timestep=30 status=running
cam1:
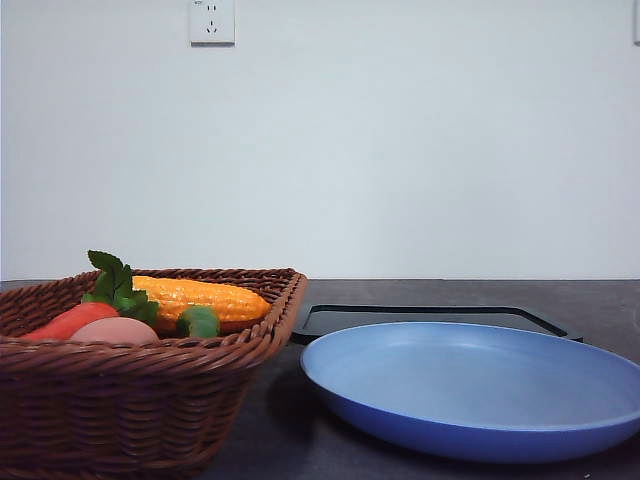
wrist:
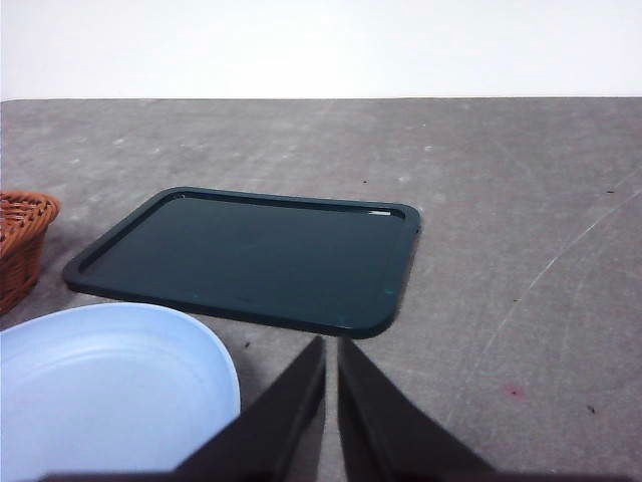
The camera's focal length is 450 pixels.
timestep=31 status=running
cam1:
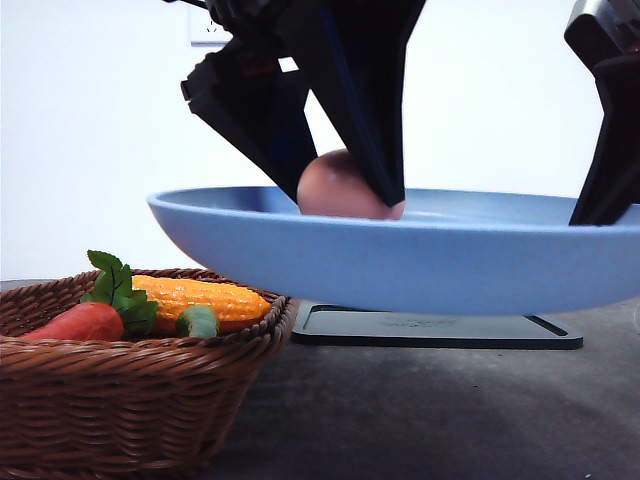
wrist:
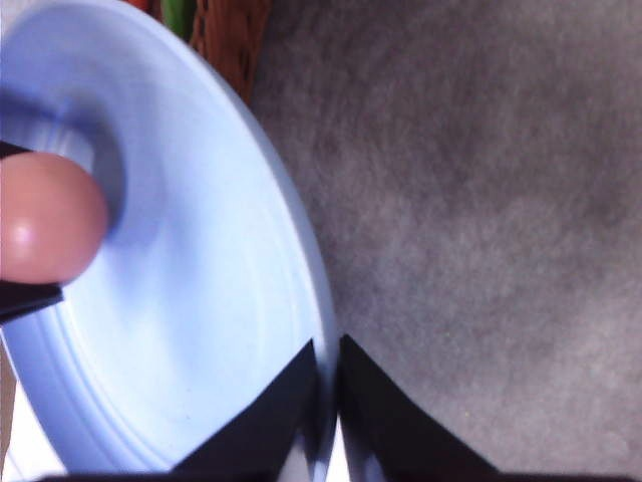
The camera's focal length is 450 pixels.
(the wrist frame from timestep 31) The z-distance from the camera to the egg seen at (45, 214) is 6.2 inches.
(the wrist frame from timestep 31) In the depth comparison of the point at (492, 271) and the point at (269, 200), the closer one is the point at (269, 200).
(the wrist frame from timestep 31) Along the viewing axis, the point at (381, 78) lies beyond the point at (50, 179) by 2.5 inches.
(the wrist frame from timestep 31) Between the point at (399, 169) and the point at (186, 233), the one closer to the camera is the point at (186, 233).
